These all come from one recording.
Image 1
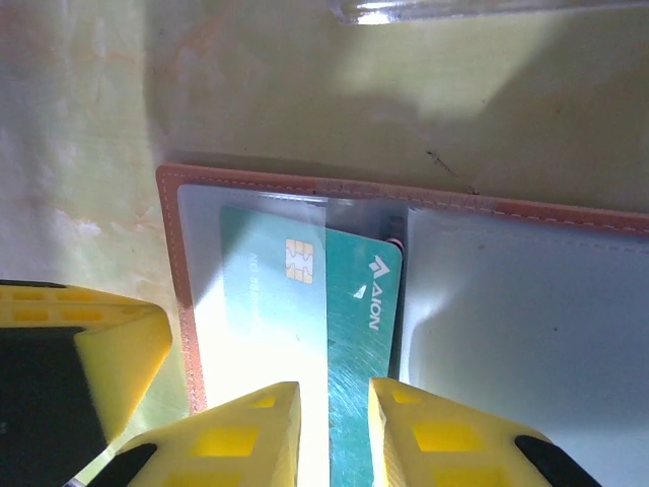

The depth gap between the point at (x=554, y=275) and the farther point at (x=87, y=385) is 2.3 centimeters.
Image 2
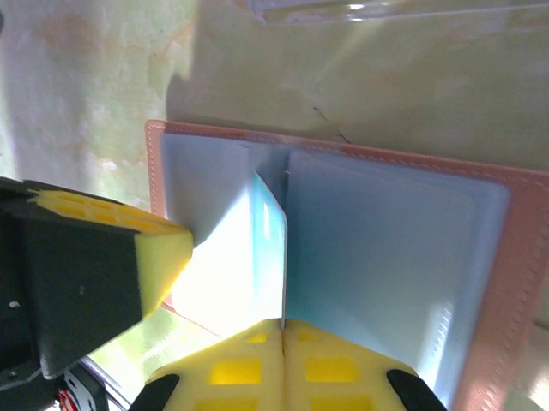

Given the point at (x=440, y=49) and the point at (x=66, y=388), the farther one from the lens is the point at (x=66, y=388).
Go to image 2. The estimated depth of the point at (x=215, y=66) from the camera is 13.5 centimeters.
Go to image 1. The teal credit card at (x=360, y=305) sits 10.0 centimeters from the camera.
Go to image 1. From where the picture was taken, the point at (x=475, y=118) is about 8.1 centimeters away.
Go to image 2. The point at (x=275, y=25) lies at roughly 11.5 centimeters from the camera.
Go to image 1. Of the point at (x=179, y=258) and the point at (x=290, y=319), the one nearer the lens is the point at (x=290, y=319).
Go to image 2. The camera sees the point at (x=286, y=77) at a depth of 11.7 centimeters.
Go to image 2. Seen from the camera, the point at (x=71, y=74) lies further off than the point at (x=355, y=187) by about 9.6 centimeters.
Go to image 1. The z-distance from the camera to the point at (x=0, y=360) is 9.0 centimeters.
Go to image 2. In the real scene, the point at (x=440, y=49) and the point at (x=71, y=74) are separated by 21.3 centimeters, point to point.
